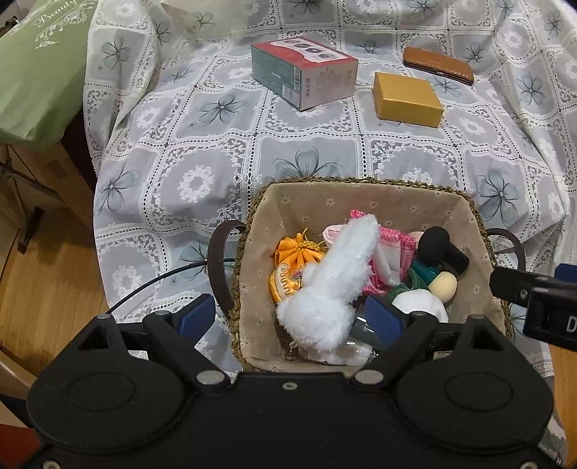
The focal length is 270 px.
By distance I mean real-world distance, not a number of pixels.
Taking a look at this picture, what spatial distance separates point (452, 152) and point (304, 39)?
0.275 meters

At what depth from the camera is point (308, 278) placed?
0.687 ft

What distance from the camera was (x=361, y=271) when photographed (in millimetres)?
187

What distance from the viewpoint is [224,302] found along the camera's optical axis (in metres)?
0.184

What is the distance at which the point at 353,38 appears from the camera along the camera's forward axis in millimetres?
434

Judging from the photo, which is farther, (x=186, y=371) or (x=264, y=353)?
(x=264, y=353)

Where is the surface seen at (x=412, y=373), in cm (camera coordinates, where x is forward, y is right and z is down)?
(5.5, 3.0, 3.4)

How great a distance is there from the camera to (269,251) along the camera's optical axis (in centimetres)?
24.6

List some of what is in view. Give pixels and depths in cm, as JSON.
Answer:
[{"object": "cream sponge", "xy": [443, 285], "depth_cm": 22.5}, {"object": "gold box", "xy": [408, 99], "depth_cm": 28.0}, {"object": "brown leather case", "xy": [436, 64], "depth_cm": 38.5}, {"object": "orange pouch", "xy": [296, 252], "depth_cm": 25.3}, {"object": "white fluffy toy", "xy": [332, 281], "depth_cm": 18.6}, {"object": "black sponge-tipped brush", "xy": [442, 248], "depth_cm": 22.4}]

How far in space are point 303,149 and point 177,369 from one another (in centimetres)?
24.9

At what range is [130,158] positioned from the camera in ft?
0.948

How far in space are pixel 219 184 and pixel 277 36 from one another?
418 mm

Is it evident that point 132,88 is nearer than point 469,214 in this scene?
No

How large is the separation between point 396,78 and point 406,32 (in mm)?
239

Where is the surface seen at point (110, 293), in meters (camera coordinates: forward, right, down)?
(0.288, -0.234, 0.076)

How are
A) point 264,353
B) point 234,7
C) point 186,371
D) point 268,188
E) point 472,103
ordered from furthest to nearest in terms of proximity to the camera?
point 234,7 → point 472,103 → point 268,188 → point 264,353 → point 186,371

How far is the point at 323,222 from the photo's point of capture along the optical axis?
27.4 cm

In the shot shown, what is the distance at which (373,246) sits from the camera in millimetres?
196
